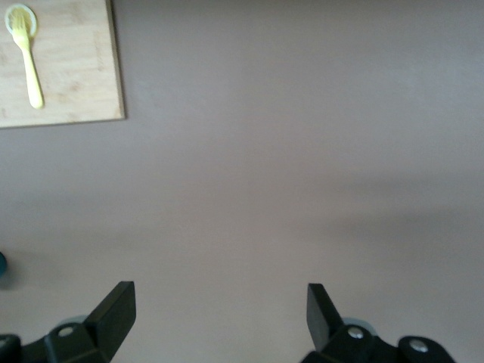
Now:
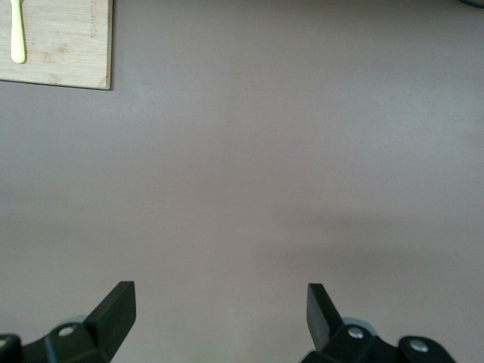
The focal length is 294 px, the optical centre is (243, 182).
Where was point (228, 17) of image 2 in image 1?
[230, 23]
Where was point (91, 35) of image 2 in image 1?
[99, 69]
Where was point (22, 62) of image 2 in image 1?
[41, 106]
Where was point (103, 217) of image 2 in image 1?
[139, 243]
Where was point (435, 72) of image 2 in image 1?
[472, 40]
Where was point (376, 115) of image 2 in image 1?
[406, 99]
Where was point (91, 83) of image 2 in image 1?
[107, 115]
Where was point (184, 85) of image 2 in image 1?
[196, 101]
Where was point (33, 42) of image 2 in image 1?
[48, 86]
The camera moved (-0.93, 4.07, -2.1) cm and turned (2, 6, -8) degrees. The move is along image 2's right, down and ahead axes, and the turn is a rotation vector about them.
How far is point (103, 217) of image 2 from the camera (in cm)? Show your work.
Same point in image 1: (139, 243)
Lens distortion: small
With the camera's turn undone = (139, 243) rotated by (-2, -6, 8) degrees = (93, 239)
Parallax in y = 239 - 217 = 22 px
Pixels from centre = 239 - 182 = 57 px
Depth = (focal length · move down - pixels from centre · move ahead) / parallax = (294 · 4.07 - 57 · (-2.1)) / 22 = (1196.58 - (-119.7)) / 22 = 1316.28 / 22 = 59.8 cm
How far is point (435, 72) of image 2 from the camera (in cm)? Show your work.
Same point in image 1: (472, 40)
Lens distortion: small
With the camera's turn undone = (472, 40) rotated by (-2, -6, 8) degrees = (438, 90)
Parallax in y = 90 - 72 = 18 px
Pixels from centre = 90 - 182 = -92 px
Depth = (focal length · move down - pixels from centre · move ahead) / parallax = (294 · 4.07 - (-92) · (-2.1)) / 18 = (1196.58 - 193.2) / 18 = 1003.38 / 18 = 55.7 cm
